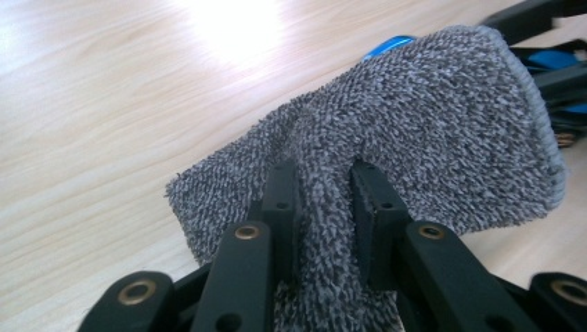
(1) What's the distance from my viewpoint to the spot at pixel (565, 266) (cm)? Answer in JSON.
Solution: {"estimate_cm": 15.3}
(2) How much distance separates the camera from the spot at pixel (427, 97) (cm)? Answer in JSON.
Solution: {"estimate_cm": 8.5}
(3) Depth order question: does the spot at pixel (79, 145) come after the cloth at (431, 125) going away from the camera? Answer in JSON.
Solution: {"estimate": true}
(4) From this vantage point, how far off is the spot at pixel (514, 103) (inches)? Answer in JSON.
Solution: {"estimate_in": 3.3}
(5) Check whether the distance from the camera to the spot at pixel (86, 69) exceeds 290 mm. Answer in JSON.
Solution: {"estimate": false}
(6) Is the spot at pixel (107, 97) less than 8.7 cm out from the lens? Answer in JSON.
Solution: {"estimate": false}
